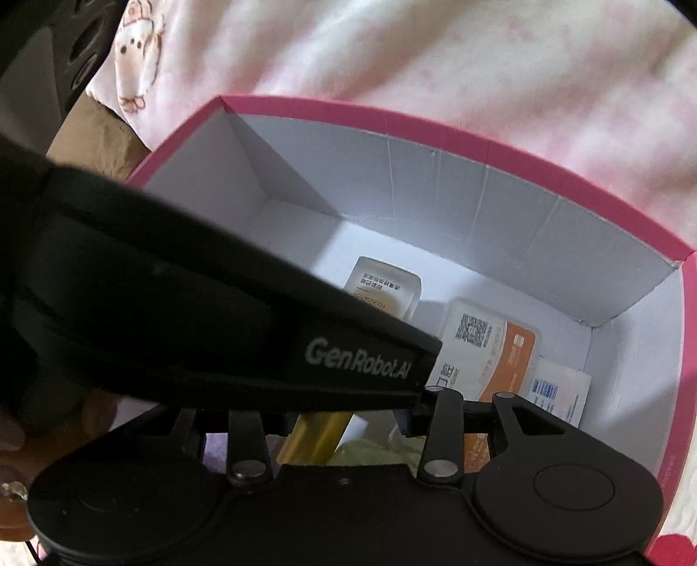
farthest of the bottle at (386, 290) and the point at (452, 416) = the bottle at (386, 290)
depth diff the point at (249, 71) - the point at (488, 85) = 4 cm
the point at (598, 210) or the point at (247, 85) in front = the point at (598, 210)
camera range to the gold cap at (313, 436) = 11 cm
depth to the point at (537, 209) = 13 cm
the point at (594, 389) distance from viewpoint = 14 cm
straight-line distance the point at (247, 85) to the gold cap at (313, 436) = 20 cm
est. distance the bottle at (386, 290) to the point at (598, 210) = 11 cm
